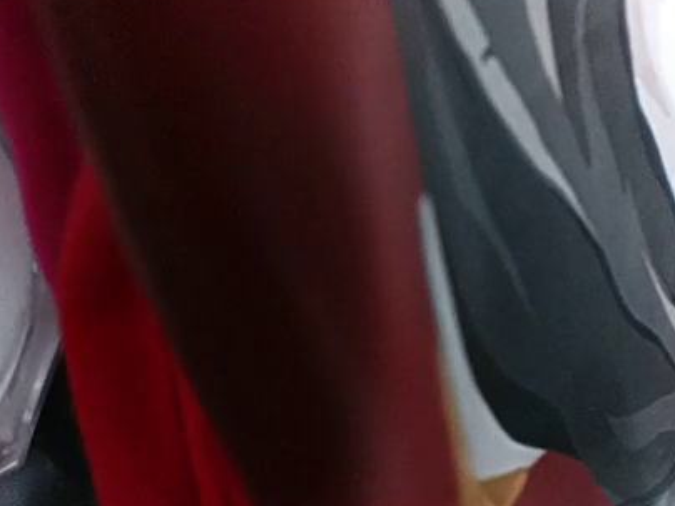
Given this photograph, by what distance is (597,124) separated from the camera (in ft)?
0.226

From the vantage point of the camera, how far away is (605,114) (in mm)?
70

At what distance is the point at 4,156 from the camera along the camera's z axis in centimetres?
6.3

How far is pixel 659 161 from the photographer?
0.076 metres

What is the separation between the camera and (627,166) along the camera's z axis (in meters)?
0.072

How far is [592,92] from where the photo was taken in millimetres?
68

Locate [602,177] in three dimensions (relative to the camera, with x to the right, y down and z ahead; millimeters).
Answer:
(35, -11, 70)

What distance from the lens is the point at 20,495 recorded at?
90 millimetres

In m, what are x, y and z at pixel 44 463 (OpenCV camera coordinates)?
(-0.054, 0.037, 0.091)

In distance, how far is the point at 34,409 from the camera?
6.7 cm

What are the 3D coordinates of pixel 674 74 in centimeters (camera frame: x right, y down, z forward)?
(4.9, -2.8, 7.3)

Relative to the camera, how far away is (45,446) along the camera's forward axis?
0.090 meters
